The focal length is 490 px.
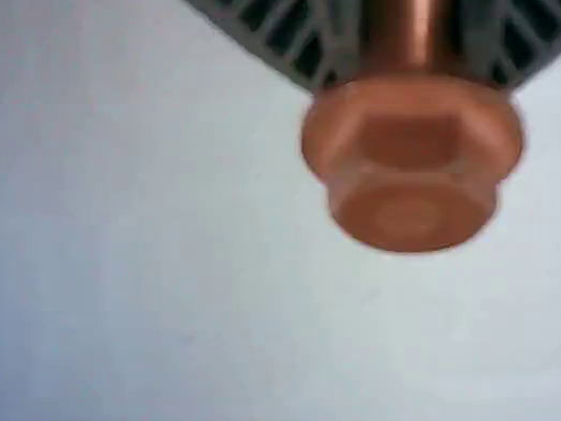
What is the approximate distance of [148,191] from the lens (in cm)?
23.6

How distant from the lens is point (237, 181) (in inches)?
9.34

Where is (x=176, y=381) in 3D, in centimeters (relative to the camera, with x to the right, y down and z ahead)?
(-5.6, 9.1, 26.3)

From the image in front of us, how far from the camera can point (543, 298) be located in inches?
10.20

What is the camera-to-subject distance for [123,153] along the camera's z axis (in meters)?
0.230

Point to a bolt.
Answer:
(412, 165)

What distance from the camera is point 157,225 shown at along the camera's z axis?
241 mm

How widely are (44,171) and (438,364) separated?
22.4cm

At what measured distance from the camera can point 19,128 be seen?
22.4 cm

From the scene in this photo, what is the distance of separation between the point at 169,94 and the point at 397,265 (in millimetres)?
140

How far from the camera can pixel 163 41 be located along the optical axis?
21.7cm

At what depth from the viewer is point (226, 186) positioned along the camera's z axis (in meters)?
0.238

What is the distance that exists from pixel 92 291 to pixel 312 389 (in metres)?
0.127

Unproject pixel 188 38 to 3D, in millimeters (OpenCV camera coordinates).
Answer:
(-41, -77, 217)

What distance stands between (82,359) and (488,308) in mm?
214
